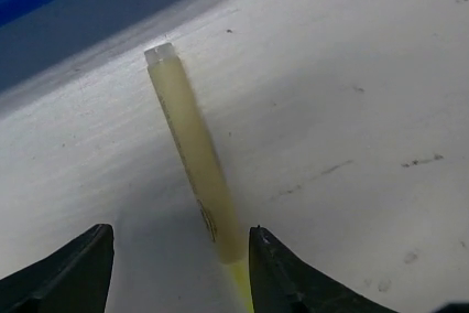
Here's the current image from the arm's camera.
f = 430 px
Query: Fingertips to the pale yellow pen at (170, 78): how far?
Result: The pale yellow pen at (170, 78) is located 0.054 m from the end effector's fingertips.
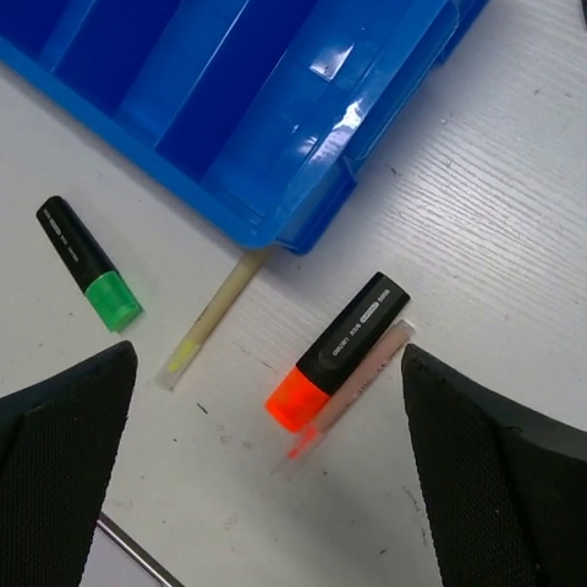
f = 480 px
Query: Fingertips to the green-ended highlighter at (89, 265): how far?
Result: The green-ended highlighter at (89, 265) is located 0.214 m from the end effector's fingertips.
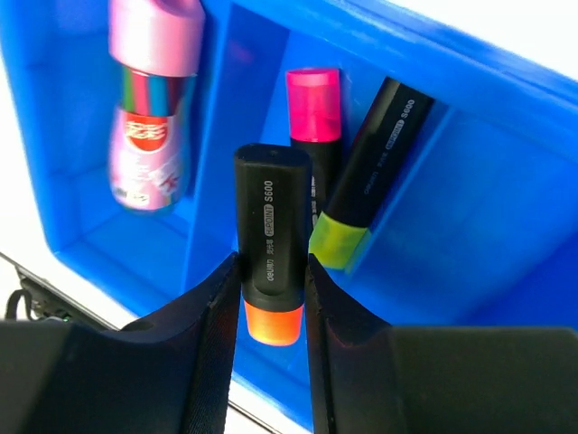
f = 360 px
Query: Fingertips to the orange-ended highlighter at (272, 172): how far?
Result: The orange-ended highlighter at (272, 172) is located 0.052 m from the end effector's fingertips.
